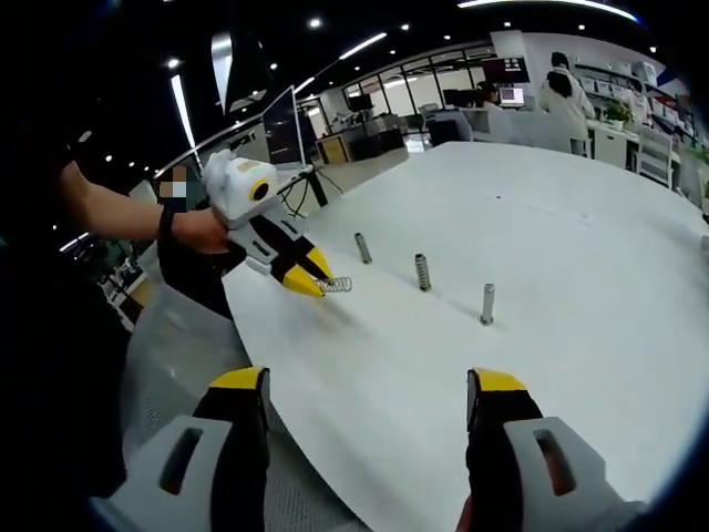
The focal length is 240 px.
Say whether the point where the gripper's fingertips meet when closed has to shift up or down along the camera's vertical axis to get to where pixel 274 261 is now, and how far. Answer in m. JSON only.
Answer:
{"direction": "up", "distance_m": 0.072}

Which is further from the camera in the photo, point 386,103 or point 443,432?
point 386,103

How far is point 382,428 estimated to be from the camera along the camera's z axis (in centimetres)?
19.5

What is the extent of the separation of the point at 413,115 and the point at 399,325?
5.87 m

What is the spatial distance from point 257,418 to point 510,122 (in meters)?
1.36

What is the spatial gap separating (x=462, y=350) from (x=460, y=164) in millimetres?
698

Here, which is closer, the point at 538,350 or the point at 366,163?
the point at 538,350

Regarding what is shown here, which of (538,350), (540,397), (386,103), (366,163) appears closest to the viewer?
(540,397)

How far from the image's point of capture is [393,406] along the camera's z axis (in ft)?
0.69

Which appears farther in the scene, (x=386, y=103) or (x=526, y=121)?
(x=386, y=103)

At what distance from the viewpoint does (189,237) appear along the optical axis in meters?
0.25

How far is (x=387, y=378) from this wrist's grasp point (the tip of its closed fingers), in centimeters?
12.9

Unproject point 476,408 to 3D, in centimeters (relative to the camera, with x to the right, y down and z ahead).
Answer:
(3.8, 4.7, 6.4)

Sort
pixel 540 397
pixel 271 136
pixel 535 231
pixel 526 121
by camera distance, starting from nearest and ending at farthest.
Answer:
pixel 540 397
pixel 535 231
pixel 271 136
pixel 526 121

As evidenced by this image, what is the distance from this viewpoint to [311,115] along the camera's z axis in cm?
485.4

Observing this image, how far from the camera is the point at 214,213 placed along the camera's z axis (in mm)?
238

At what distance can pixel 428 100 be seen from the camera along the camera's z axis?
4.52 m

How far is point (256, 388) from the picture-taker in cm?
7.2

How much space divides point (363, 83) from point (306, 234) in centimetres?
613.6

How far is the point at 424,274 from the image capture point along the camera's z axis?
30.6cm

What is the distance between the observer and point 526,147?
0.73 metres

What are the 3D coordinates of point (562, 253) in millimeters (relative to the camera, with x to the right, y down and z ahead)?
(320, -28, 279)

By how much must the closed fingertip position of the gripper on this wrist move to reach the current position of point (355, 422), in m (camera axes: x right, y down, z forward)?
(-0.014, 0.097, 0.082)

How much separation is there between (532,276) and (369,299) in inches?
9.68

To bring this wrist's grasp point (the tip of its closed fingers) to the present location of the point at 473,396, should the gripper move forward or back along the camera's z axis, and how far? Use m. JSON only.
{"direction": "back", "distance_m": 0.053}

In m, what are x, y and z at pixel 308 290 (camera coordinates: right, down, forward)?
(-0.062, 0.022, 0.253)

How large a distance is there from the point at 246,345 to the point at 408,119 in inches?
232.62
